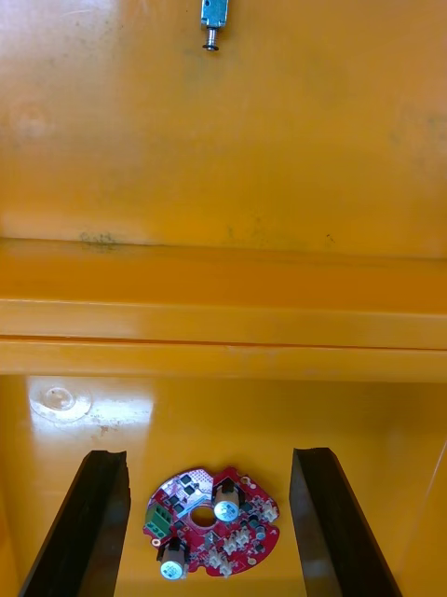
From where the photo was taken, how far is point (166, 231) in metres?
0.186

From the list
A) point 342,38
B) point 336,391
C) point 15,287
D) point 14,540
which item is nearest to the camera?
point 15,287

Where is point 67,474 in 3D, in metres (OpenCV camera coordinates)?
(-0.097, 0.122, 0.240)

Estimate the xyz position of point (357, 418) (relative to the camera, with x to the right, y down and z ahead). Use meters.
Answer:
(0.091, 0.082, 0.233)

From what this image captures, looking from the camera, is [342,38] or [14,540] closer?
[342,38]

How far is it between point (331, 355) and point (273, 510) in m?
0.159

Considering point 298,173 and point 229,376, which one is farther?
point 298,173

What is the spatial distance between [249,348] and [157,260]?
63 millimetres

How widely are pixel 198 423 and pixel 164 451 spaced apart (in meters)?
0.031

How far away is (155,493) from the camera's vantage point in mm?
246

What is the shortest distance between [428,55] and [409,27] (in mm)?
15

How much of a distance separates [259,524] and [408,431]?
0.385ft

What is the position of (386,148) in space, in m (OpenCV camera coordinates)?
(0.084, -0.068, 0.177)

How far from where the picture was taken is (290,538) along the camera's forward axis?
269mm

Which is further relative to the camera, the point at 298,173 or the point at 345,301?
the point at 298,173

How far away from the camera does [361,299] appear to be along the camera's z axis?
5.72 inches

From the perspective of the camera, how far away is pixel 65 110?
164 millimetres

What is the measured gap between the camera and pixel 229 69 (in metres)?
0.162

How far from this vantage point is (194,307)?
0.434 feet

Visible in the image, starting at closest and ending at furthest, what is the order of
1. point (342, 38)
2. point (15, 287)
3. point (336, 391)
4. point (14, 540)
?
point (15, 287)
point (342, 38)
point (336, 391)
point (14, 540)

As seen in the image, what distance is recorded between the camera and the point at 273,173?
0.178 metres

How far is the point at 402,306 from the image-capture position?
0.142 metres

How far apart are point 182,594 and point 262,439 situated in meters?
0.166
